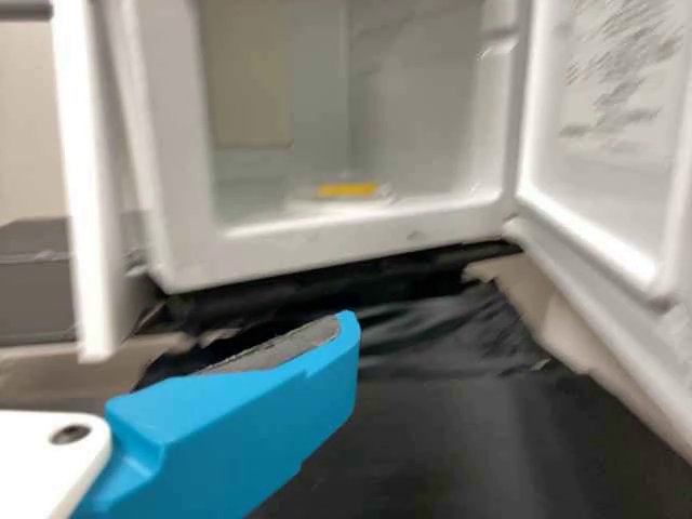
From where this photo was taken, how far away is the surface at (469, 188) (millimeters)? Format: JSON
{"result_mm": 465}
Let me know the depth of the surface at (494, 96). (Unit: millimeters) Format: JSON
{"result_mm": 429}
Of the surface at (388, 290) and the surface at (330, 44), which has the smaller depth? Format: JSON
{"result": "surface at (388, 290)"}
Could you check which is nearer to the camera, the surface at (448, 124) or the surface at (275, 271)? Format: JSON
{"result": "surface at (275, 271)"}
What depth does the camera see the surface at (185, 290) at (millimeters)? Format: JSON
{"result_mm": 313}
